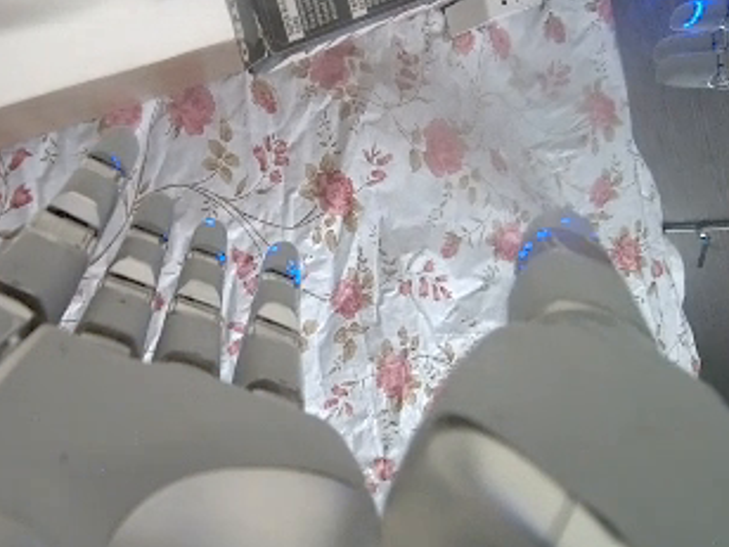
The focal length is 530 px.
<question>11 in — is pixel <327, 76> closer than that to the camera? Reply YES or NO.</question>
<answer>NO</answer>
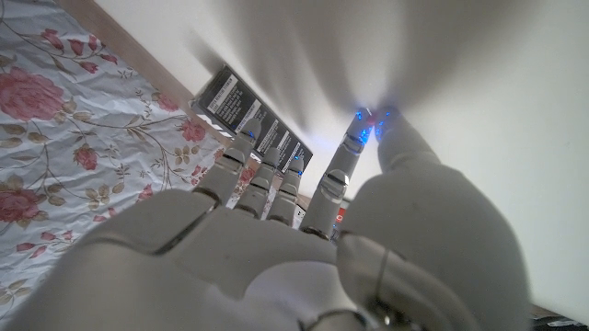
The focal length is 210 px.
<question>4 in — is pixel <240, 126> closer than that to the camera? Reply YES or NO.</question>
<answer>NO</answer>
